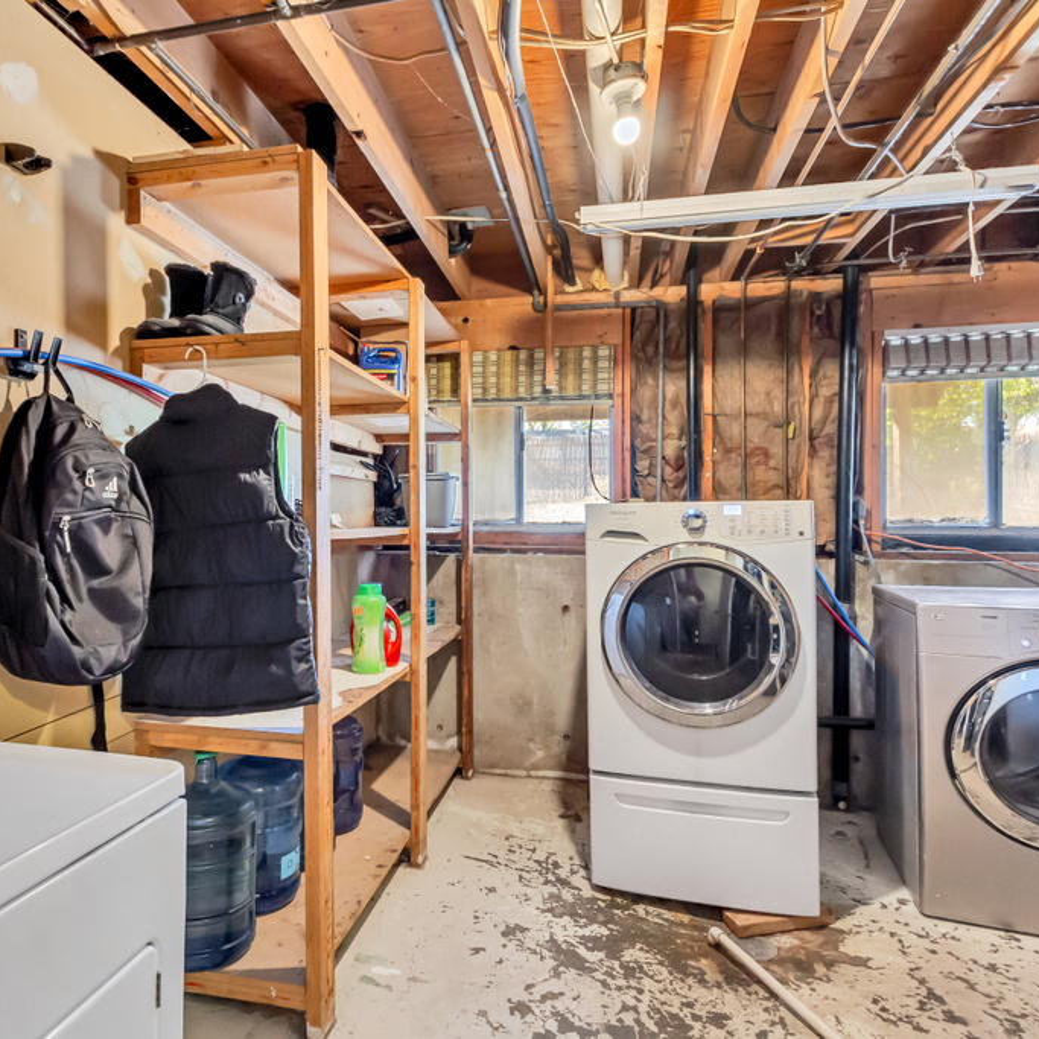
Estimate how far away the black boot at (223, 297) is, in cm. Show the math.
Endpoints: (226, 261), (209, 334)
Actual size: about 18.2 cm
Size in pixels = sqrt((226 - 209)^2 + (334 - 261)^2) = 75 px
Focal length: about 630 px
Depth = focal length * actual size / size in pixels = 630 * 18.2 / 75 = 152.9 cm
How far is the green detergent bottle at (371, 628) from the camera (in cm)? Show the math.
Endpoints: (369, 583), (369, 673)
Actual size: about 26.9 cm
Size in pixels = 673 - 583 = 90 px
Depth = focal length * actual size / size in pixels = 630 * 26.9 / 90 = 188.3 cm
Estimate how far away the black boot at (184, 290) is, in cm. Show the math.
Endpoints: (184, 262), (184, 317)
Actual size: about 13.2 cm
Size in pixels = 317 - 262 = 55 px
Depth = focal length * actual size / size in pixels = 630 * 13.2 / 55 = 151.2 cm
